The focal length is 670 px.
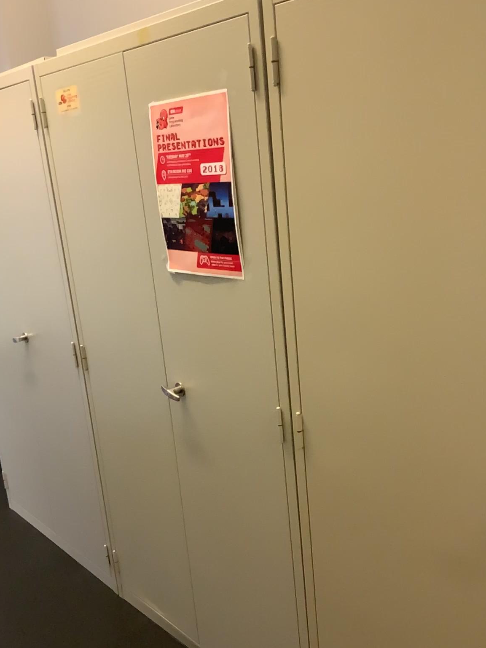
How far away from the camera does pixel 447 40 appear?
1074mm

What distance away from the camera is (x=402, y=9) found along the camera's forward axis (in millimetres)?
1121

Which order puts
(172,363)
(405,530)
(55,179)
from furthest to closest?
(55,179) → (172,363) → (405,530)

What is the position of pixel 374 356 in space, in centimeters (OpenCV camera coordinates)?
(26, 7, 134)

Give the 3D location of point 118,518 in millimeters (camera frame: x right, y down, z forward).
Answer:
(-445, 692, 2392)

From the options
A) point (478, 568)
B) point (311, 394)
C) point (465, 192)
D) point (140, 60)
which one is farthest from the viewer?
point (140, 60)

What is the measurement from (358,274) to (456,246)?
22 cm

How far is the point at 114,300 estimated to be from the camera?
6.74 feet

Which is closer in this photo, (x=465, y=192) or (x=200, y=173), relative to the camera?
(x=465, y=192)

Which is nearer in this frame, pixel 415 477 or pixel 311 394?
pixel 415 477

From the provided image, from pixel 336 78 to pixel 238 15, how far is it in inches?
11.5

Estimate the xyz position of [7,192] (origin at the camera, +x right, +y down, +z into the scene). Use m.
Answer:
(-0.86, -0.48, 2.45)

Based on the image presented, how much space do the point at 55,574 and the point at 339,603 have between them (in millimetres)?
1503

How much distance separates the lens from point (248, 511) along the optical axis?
5.92ft

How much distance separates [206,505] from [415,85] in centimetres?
129

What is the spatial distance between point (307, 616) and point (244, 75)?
130 cm

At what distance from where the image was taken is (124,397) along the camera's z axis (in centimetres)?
216

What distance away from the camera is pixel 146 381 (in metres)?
2.03

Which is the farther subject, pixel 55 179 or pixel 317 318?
pixel 55 179

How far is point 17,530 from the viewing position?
3038 millimetres

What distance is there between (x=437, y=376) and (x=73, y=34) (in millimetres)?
2768

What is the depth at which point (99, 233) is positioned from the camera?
203 cm

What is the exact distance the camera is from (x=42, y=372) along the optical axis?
8.53 feet
